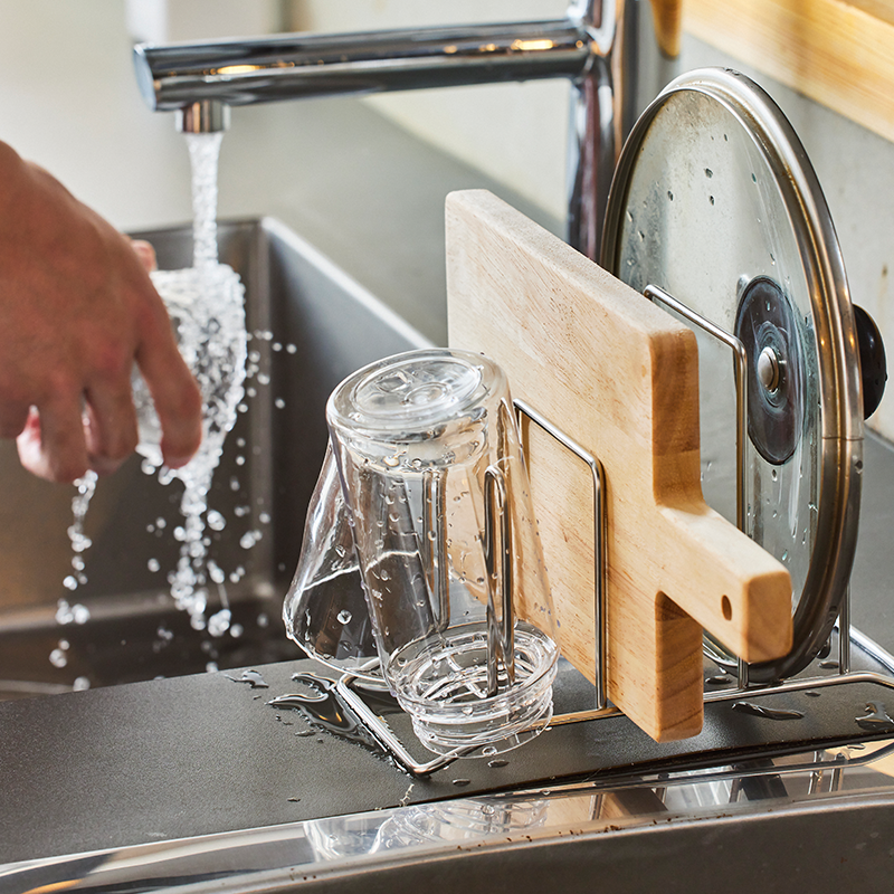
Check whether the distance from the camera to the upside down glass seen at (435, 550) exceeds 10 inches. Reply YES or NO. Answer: YES.
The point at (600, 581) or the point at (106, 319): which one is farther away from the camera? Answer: For the point at (600, 581) versus the point at (106, 319), the deeper object is the point at (106, 319).
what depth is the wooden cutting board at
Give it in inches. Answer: The wooden cutting board sits 25.2 inches from the camera.
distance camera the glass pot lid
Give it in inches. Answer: The glass pot lid appears at a camera distance of 26.8 inches.
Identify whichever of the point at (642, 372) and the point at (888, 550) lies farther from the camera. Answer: From the camera's viewpoint, the farther of the point at (642, 372) and the point at (888, 550) is the point at (888, 550).
